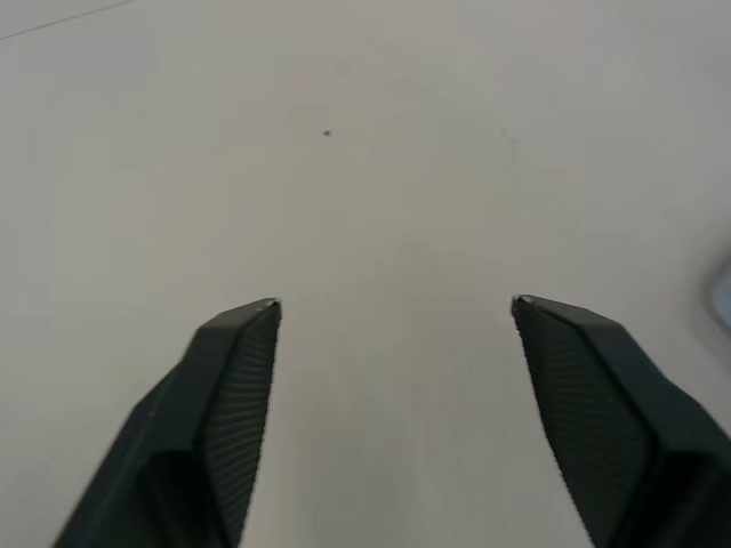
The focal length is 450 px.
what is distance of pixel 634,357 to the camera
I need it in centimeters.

6.7

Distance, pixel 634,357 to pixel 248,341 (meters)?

0.062

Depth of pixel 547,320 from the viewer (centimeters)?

8.4

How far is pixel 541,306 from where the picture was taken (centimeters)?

8.8

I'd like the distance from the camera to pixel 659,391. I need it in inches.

2.4

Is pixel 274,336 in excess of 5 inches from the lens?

no

